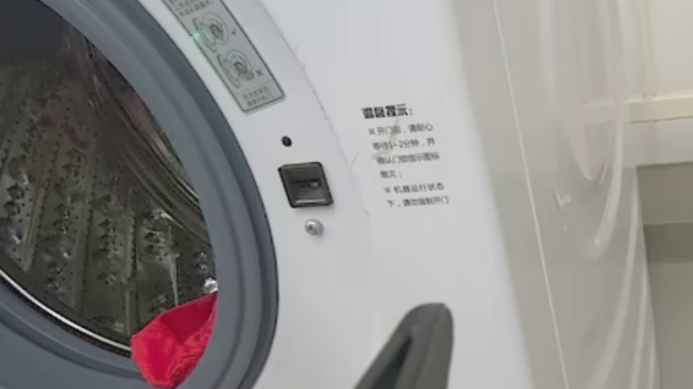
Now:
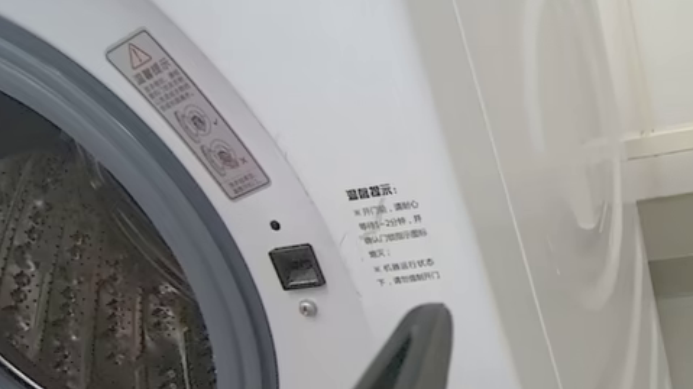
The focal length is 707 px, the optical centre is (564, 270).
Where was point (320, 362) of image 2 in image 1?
[322, 285]
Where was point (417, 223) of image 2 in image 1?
[430, 146]
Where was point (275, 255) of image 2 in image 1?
[284, 171]
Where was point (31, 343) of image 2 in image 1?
[23, 257]
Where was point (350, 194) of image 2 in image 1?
[366, 112]
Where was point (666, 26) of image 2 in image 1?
out of view
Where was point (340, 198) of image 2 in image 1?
[356, 116]
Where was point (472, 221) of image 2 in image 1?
[484, 150]
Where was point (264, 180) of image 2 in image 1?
[278, 93]
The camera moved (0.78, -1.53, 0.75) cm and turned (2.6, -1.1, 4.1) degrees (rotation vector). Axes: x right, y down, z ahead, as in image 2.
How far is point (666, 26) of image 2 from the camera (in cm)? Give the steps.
Same point in image 1: out of view, so can't triangulate
Depth ≈ 126.6 cm
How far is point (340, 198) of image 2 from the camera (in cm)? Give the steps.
Same point in image 1: (356, 116)
Lens distortion: small
Corrected for the turn = (356, 116) rotated by (-2.6, 1.1, -4.1) degrees = (363, 165)
Disparity in y = 165 − 198 = -33 px
Pixels from centre = 165 − 270 = -105 px
Depth = (focal length × move down − pixels from centre × move ahead) ÷ disparity = (707 × (-1.53) − (-105) × 0.75) ÷ (-33) = (-1081.71 − (-78.75)) ÷ (-33) = -1002.96 ÷ (-33) = 30.4 cm
